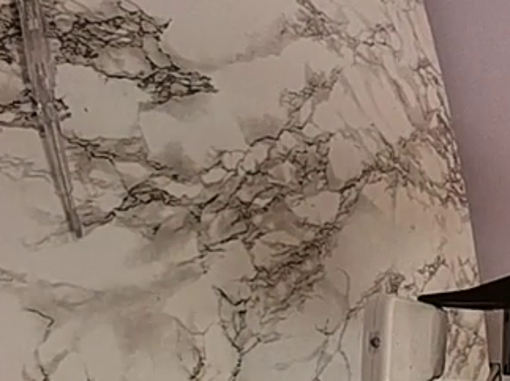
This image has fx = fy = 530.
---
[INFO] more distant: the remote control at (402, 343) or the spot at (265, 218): The spot at (265, 218)
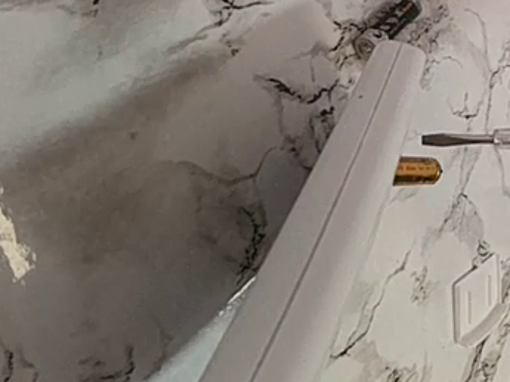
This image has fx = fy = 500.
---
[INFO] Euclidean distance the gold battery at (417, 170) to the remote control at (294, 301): 0.101 m
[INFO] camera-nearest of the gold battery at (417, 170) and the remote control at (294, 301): The remote control
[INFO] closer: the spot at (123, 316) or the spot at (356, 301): The spot at (123, 316)
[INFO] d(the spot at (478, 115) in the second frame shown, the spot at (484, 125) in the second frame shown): 0.008 m
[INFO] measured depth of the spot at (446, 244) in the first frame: 0.671 m
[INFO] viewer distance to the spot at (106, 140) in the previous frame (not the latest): 0.278 m
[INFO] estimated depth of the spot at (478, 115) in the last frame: 0.237 m
